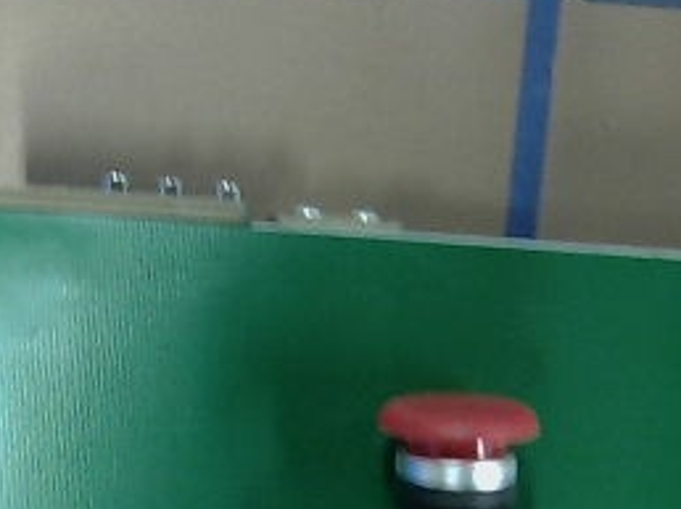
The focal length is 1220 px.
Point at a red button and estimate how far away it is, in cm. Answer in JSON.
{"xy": [436, 425], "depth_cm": 30.6}
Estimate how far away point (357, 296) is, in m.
0.312
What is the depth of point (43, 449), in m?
0.317
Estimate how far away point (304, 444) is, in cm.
31.8
